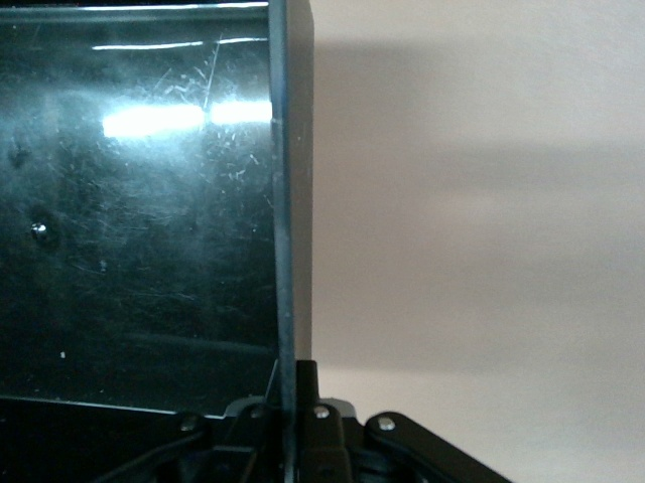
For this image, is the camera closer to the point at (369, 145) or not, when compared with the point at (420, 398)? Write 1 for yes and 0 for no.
1

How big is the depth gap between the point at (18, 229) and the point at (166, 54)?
Approximately 0.030 meters

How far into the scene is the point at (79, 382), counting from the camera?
Approximately 0.237 meters

